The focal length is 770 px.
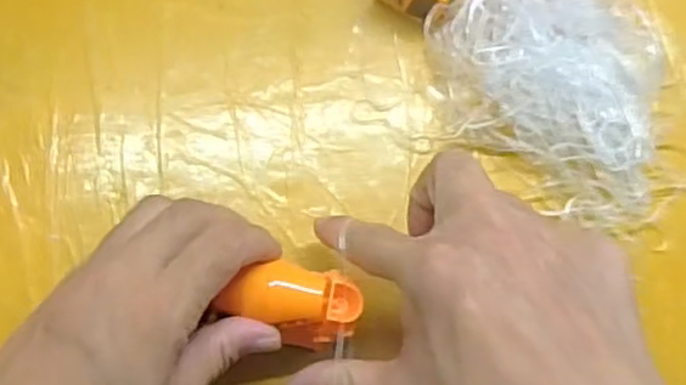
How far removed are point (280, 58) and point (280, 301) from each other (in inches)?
5.91

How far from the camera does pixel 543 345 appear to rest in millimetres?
295

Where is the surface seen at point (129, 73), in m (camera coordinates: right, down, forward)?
(-0.120, -0.067, 0.419)

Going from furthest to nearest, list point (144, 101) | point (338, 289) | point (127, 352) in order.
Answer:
point (144, 101)
point (338, 289)
point (127, 352)

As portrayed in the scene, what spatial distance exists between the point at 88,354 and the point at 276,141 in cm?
16.8

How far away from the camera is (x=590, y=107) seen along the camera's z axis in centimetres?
41.9

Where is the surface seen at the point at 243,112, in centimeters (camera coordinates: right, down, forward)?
(-5.6, -4.4, 42.4)

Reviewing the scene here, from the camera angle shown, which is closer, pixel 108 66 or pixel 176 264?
pixel 176 264

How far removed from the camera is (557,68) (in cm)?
42.5

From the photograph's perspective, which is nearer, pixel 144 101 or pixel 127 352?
pixel 127 352

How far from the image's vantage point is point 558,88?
1.387 ft

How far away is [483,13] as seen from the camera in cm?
42.8

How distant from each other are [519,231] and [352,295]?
0.079m

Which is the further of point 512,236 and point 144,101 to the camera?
point 144,101

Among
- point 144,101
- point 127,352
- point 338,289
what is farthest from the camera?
point 144,101

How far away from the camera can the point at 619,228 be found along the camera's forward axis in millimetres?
429

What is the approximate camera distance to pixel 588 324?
30.1 cm

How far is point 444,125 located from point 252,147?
107mm

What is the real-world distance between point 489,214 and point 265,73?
0.536 feet

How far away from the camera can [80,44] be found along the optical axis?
0.418m

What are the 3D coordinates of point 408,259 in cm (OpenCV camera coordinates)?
(2.5, 2.7, 32.2)

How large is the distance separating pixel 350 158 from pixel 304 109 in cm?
3.7

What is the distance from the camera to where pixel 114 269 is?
31.3 cm
